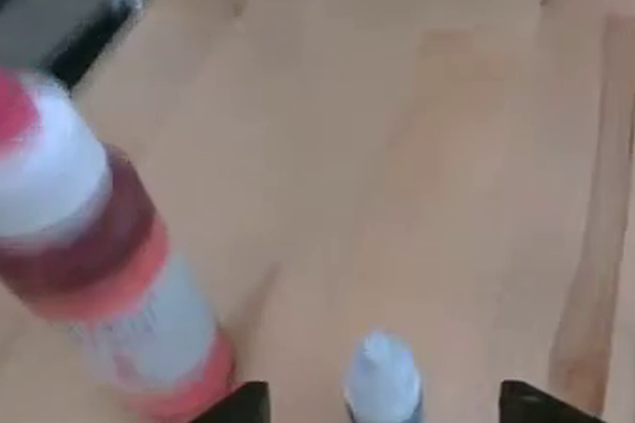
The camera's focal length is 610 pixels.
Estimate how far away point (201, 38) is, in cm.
27.4
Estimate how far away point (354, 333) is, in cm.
18.3
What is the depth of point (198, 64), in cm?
26.3
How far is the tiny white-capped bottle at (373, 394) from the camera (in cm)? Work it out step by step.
Real size: about 1.8 cm
Endpoints: (344, 394), (421, 394)
Apparent size = 421 - 344 = 77 px
Distance from the camera = focal length * real size / apparent size = 610 * 1.8 / 77 = 14.3 cm
